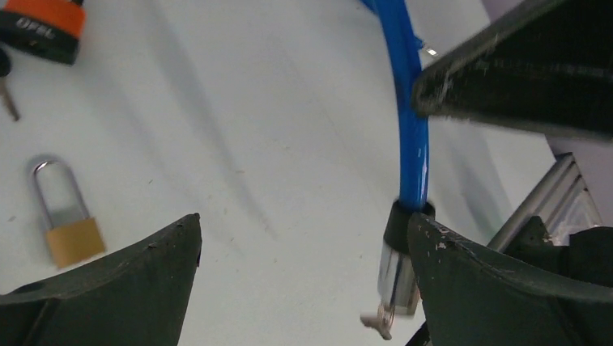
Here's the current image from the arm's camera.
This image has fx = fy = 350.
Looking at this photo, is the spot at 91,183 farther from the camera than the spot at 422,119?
Yes.

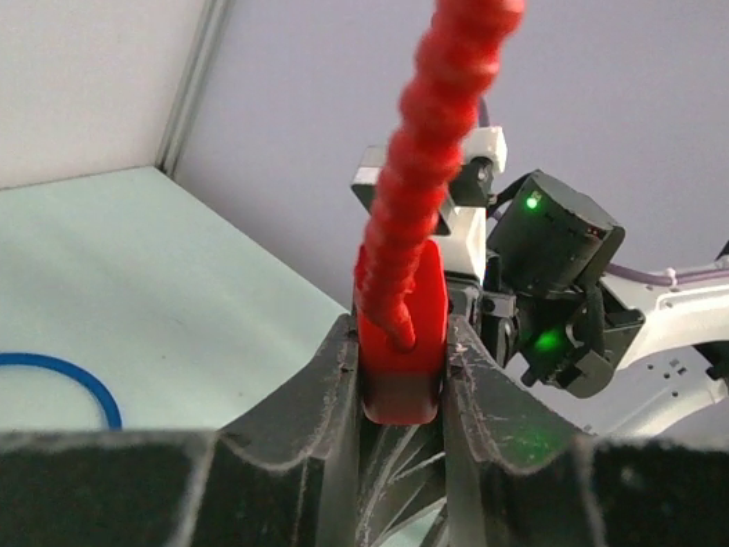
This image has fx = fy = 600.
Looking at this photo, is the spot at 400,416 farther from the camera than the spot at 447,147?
Yes.

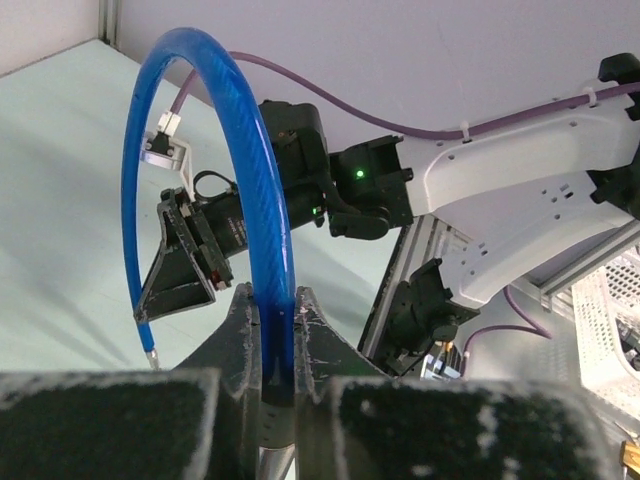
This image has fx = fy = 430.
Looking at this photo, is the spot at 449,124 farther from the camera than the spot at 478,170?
Yes.

